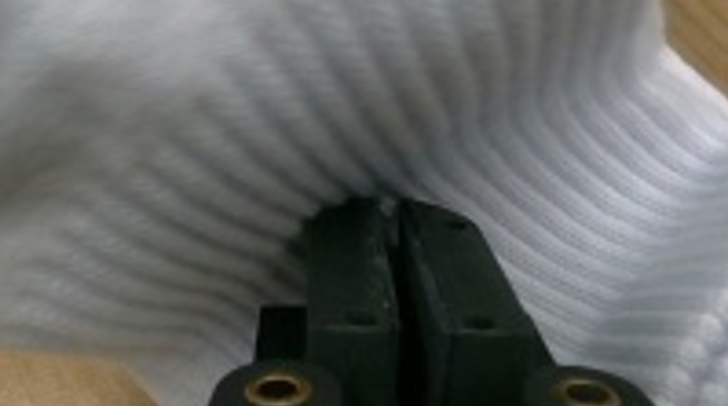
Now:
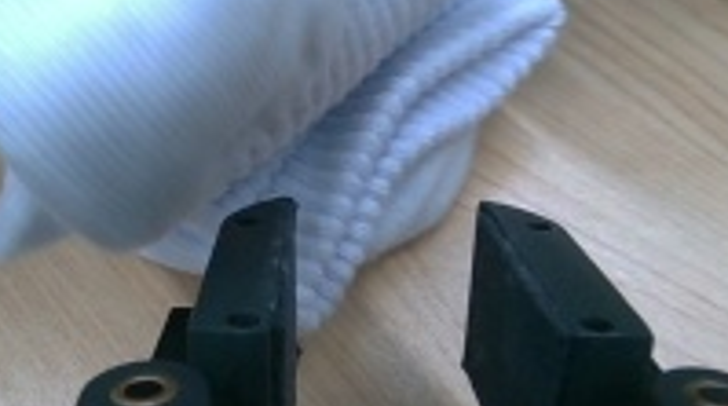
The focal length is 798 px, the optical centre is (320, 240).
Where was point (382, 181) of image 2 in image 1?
moved
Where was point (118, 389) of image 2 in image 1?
on the gripper
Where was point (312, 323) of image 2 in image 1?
out of view
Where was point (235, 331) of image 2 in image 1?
on the gripper
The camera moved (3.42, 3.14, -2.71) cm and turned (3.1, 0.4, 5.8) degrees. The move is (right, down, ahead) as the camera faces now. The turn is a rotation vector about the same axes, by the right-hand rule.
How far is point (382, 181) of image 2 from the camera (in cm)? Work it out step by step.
In image 1: it moved, so can't triangulate
Estimated depth: about 11.4 cm
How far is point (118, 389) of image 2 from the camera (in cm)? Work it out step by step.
In image 1: it moves with the camera, so can't triangulate
Estimated depth: about 6.9 cm
